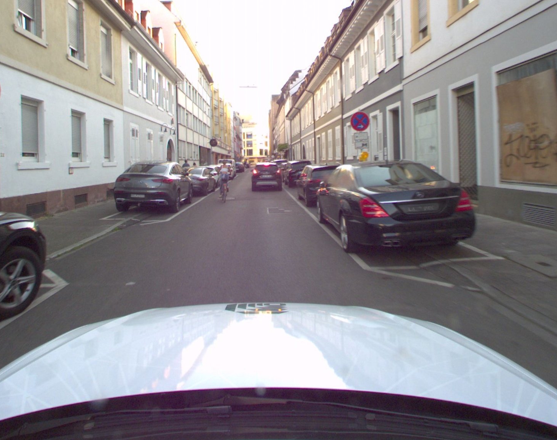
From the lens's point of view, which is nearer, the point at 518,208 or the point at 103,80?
the point at 518,208

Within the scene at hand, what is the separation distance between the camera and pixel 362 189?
5.66 metres

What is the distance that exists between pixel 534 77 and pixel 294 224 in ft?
19.1

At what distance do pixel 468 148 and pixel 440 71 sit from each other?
2327 mm

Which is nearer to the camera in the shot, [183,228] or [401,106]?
[183,228]

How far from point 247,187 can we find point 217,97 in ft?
140

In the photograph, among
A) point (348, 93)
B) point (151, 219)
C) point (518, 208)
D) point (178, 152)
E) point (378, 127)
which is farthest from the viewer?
point (178, 152)

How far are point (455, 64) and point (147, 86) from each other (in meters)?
16.9

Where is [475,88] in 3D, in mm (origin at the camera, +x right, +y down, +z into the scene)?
(4729, -3176, 9034)

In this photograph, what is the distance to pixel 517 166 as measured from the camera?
7964 millimetres

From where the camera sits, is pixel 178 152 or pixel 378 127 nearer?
pixel 378 127

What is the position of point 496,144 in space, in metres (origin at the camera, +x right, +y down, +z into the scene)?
(4.80, -1.69, 8.52)

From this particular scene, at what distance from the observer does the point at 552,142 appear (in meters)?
6.95

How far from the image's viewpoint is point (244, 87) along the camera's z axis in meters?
24.8

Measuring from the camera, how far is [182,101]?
28891 mm

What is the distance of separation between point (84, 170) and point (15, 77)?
4.41m

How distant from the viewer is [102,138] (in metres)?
14.1

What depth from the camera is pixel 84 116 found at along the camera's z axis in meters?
12.6

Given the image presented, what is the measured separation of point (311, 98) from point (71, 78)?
26.3m

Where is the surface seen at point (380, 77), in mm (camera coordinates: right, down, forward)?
(4324, -6043, 15575)

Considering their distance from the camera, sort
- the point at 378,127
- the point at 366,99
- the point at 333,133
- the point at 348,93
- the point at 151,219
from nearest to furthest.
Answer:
1. the point at 151,219
2. the point at 378,127
3. the point at 366,99
4. the point at 348,93
5. the point at 333,133

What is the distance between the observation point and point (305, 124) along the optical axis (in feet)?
130

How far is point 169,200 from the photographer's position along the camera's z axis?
11.5 metres
